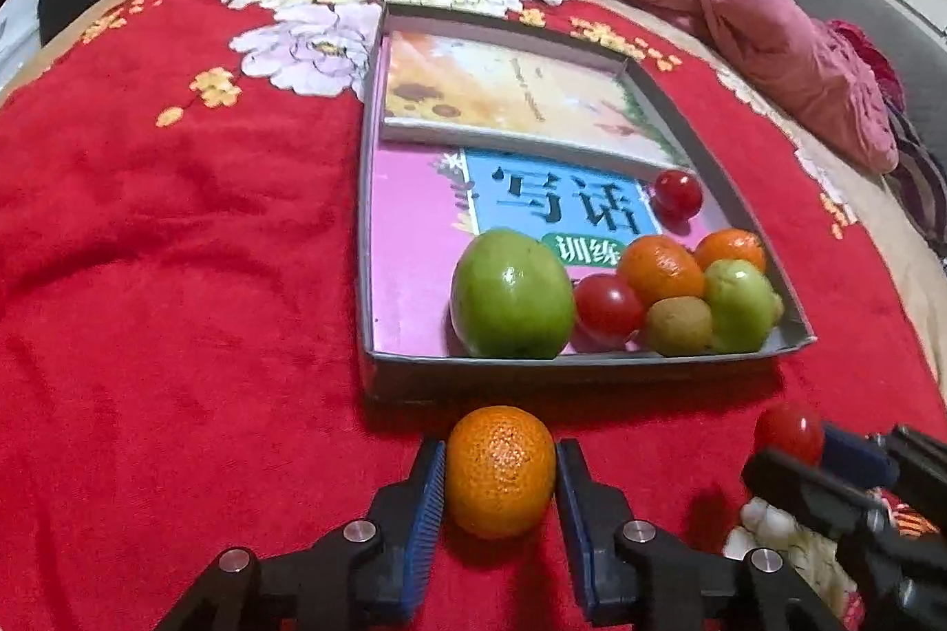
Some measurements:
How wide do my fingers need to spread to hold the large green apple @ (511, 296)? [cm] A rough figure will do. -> 4
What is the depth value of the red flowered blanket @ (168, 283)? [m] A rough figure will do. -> 0.14
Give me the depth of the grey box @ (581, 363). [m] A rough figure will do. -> 0.14
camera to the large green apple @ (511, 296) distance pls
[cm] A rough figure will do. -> 13
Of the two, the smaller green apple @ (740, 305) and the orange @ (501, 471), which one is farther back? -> smaller green apple
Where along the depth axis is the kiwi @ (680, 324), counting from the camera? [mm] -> 153
